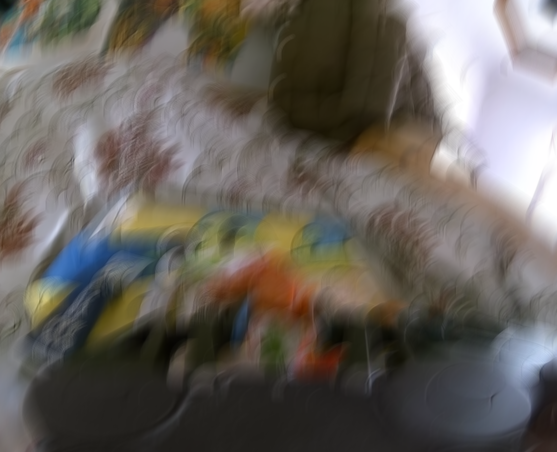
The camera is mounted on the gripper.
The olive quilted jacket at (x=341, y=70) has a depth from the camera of 59.4 centimeters.
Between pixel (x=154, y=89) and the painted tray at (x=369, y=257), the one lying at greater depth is pixel (x=154, y=89).
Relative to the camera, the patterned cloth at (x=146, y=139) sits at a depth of 39.7 centimeters.
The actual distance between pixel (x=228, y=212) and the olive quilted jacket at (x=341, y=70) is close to 54.4 centimeters.
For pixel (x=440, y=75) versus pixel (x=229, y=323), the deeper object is pixel (x=440, y=75).
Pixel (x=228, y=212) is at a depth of 36.5 centimeters.
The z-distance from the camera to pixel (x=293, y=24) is 59.8 centimeters.
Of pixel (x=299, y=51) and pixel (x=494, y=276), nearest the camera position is pixel (x=494, y=276).
